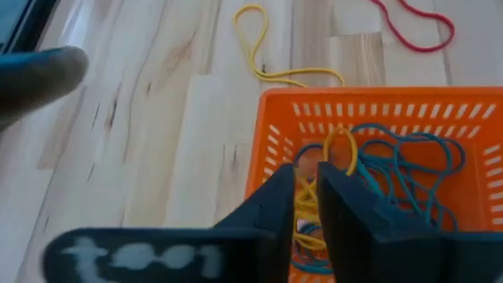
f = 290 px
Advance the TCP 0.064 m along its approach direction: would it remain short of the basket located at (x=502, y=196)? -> No
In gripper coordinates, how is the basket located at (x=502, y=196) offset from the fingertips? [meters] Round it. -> 0.12 right; 0.04 down; 0.05 forward
